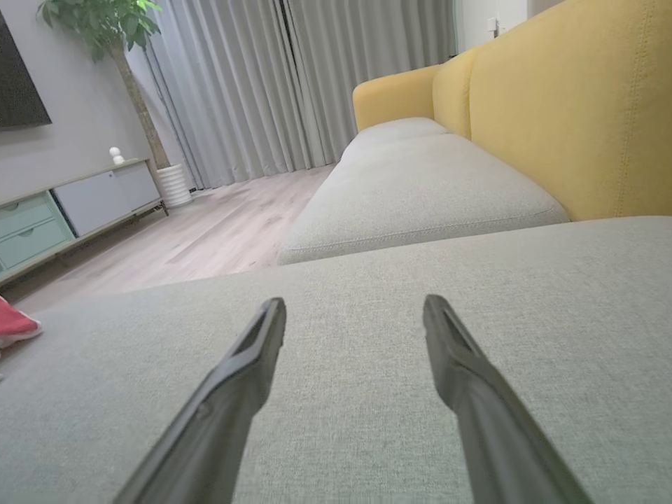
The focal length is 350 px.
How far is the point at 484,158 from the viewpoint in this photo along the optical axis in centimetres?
93.5

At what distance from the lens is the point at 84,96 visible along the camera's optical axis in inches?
110.98

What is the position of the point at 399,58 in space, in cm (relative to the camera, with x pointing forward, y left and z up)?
(334.2, -59.7, 181.1)

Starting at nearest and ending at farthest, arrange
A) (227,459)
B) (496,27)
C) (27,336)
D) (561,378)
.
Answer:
(227,459) → (561,378) → (27,336) → (496,27)

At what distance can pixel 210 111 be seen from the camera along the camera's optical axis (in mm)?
3747

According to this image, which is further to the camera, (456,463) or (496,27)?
(496,27)

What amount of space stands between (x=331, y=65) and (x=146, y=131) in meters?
1.803

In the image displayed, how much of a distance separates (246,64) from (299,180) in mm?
1314

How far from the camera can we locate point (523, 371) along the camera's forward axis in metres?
0.215

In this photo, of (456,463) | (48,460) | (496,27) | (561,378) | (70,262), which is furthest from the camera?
(70,262)

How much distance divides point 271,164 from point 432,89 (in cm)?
195.5

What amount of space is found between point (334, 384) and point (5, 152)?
2.907 metres

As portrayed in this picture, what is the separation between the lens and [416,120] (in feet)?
7.766

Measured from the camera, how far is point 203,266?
66.63 inches

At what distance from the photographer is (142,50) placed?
140.06 inches

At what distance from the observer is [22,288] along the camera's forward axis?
6.589ft

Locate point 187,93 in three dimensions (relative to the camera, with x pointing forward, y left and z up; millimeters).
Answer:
(3708, 1524, 1623)

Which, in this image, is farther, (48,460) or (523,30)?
(523,30)

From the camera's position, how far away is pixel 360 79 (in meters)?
3.449

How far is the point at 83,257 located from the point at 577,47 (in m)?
2.796

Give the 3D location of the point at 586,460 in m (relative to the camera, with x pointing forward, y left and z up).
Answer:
(0.159, -0.128, -0.106)

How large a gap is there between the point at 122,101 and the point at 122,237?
136.4cm
